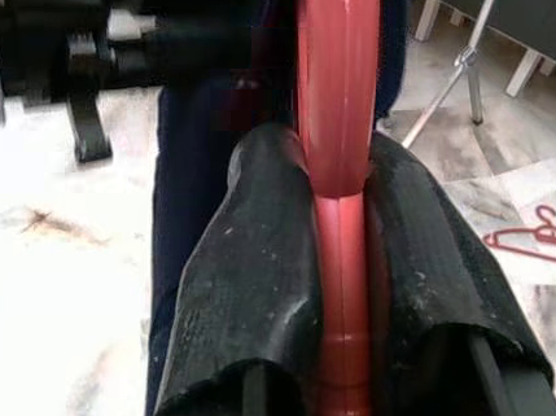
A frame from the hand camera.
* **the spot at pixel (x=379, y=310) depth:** 6.6 cm
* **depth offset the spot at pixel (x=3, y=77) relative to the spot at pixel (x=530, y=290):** -100.2 cm
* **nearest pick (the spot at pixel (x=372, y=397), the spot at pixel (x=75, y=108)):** The spot at pixel (x=372, y=397)
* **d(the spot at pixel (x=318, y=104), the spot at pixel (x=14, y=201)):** 123.9 cm
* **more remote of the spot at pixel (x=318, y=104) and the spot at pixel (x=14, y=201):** The spot at pixel (x=14, y=201)
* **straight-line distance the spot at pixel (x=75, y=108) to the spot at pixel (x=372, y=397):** 15.1 cm
